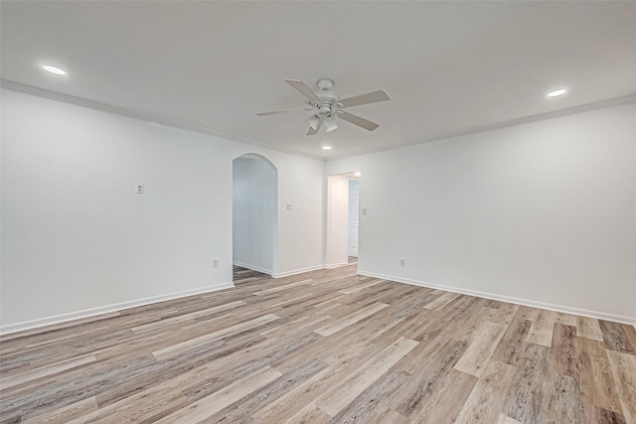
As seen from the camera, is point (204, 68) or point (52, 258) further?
point (52, 258)

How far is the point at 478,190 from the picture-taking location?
12.8 ft

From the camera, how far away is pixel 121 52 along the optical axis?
2.07 meters

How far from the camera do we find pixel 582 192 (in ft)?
10.3

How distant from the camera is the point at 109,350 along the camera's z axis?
2326mm

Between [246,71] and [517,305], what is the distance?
4308 millimetres

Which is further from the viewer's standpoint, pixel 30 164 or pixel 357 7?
pixel 30 164

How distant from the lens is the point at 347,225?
634cm

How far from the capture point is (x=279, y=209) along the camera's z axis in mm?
5047

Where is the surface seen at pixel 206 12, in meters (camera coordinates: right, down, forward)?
(-0.71, -1.28, 1.66)

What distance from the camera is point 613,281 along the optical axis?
9.75 ft

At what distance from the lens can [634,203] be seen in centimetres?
288

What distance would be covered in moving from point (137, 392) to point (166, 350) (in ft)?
1.89

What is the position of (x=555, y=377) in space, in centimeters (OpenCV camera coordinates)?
(178, 124, 195)

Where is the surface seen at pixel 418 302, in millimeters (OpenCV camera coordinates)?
(1403, 1258, 3611)

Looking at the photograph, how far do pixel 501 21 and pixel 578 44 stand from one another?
0.78 meters

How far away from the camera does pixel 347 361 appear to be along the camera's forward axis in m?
2.15

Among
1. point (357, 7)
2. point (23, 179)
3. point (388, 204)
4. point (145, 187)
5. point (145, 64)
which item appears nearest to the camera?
point (357, 7)

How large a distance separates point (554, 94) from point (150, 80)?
4.15 m

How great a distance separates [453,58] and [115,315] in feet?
14.4

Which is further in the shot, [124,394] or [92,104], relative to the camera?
[92,104]

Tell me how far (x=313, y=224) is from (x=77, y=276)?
3813 mm

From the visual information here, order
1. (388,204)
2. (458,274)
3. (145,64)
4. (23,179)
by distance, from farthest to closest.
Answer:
(388,204)
(458,274)
(23,179)
(145,64)
